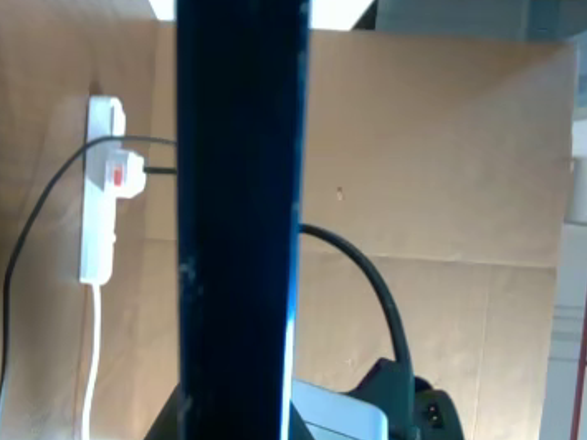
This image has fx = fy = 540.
how far away is point (439, 328) from the camera in this shot
Roughly is fine.

Around 1.03 meters.

How far is point (420, 88) from where the picture was taken? Roughly is fine.

Around 0.99 meters.

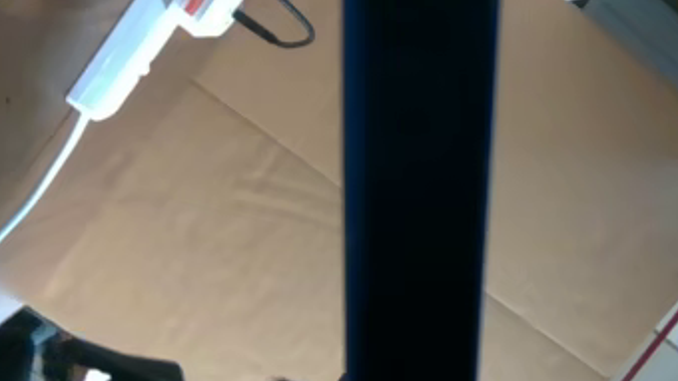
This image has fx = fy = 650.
how far away is point (541, 366) from the camera in this shot
Roughly is fine.

Around 0.96 meters.

How far is point (359, 234) from where the picture was taken? Roughly is fine.

Around 0.05 meters.

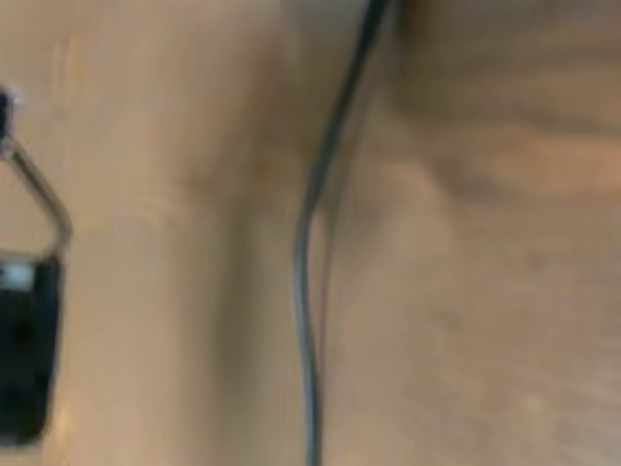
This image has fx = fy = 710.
how far away is point (392, 355) from the camera in this shot
Roughly is fine.

Around 0.23 meters.

How far is point (497, 189) from where the picture was taken? Roughly is fine.

Around 0.19 meters.

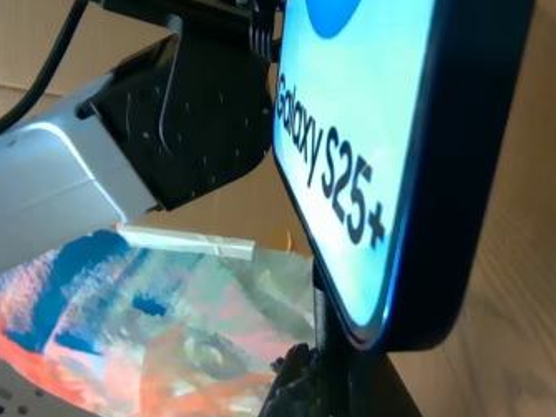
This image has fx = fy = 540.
how far away is point (19, 63) from the camera in this shot
Roughly is fine.

Around 0.81 meters.

How far is point (15, 90) from where the picture was taken? Roughly is fine.

Around 0.83 meters.

